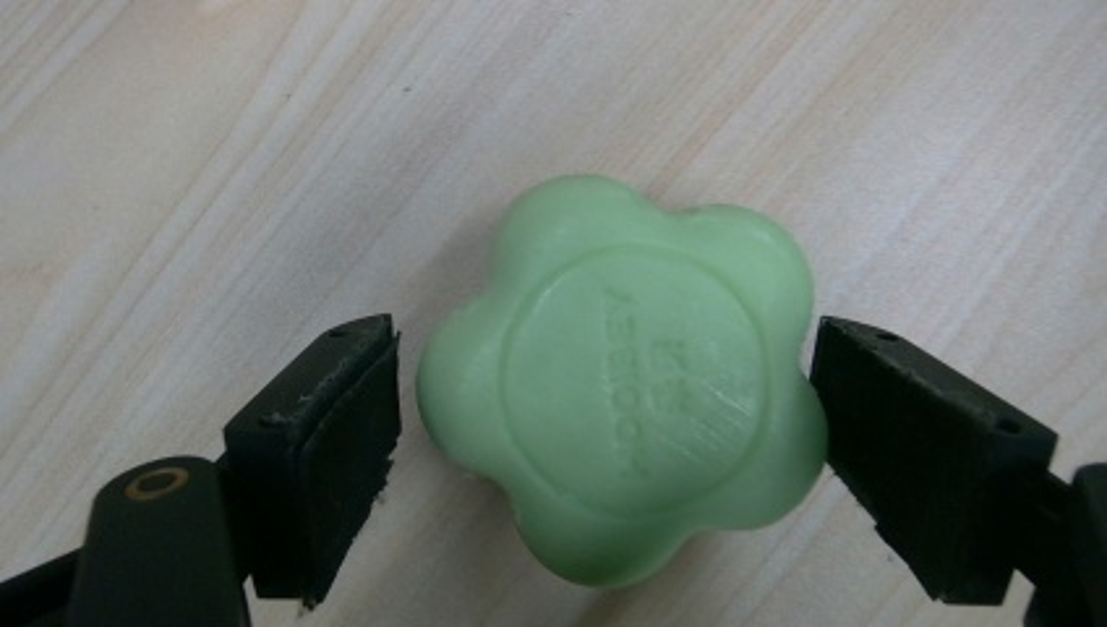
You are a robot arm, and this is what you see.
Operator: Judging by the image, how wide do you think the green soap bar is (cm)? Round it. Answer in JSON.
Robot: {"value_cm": 6}
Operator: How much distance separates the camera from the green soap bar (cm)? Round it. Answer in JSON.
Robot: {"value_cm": 8}
